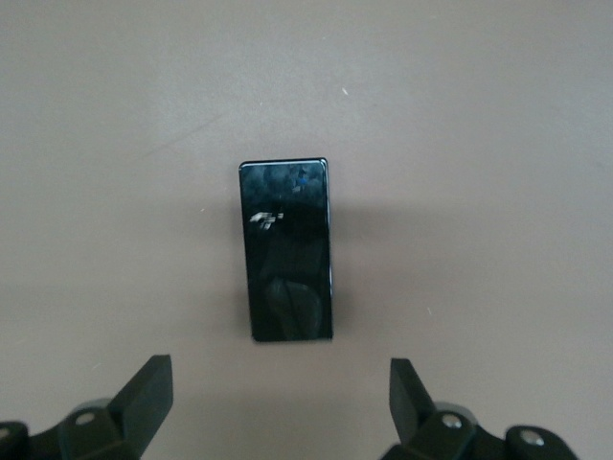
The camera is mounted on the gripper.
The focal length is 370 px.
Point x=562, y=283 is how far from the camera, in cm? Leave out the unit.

32.4

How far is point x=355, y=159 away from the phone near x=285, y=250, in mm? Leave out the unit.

94

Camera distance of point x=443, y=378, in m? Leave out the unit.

0.339

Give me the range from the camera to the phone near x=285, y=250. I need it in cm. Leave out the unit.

30.6

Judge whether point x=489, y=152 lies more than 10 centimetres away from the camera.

Yep.

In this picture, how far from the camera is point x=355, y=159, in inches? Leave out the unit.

11.9

